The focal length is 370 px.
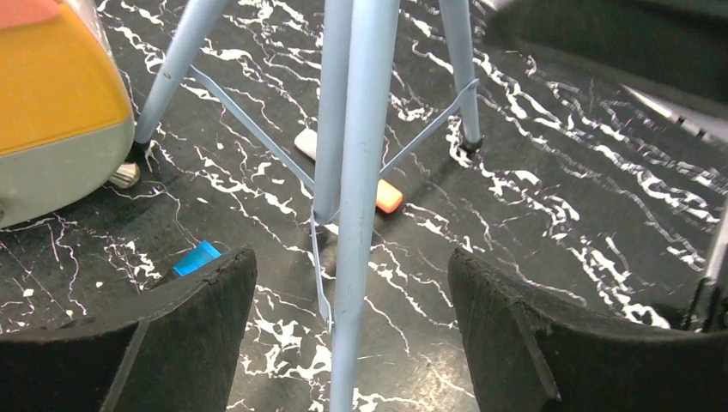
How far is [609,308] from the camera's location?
0.340 metres

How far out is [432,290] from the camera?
32.4cm

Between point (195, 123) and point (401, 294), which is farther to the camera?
point (195, 123)

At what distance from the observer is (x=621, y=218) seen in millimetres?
386

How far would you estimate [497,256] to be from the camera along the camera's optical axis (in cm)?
34.8

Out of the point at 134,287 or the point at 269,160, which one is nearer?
the point at 134,287

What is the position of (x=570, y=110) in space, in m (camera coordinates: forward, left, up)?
(0.443, -0.257, 0.120)

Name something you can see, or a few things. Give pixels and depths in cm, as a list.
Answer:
- pale-blue metal sheet-music tripod (365, 129): 11.8 cm

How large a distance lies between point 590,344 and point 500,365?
4.0 cm

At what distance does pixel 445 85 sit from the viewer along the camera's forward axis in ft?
1.416

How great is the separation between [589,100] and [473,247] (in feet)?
0.885

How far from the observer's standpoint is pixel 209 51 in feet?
1.335

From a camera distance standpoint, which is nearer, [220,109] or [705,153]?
[220,109]

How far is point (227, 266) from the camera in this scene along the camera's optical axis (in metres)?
0.118

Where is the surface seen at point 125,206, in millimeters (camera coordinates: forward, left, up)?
(319, 200, 3)

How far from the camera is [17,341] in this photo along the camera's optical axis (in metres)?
0.045

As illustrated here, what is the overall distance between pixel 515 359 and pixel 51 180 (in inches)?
12.39

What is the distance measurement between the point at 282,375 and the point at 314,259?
9.3 centimetres
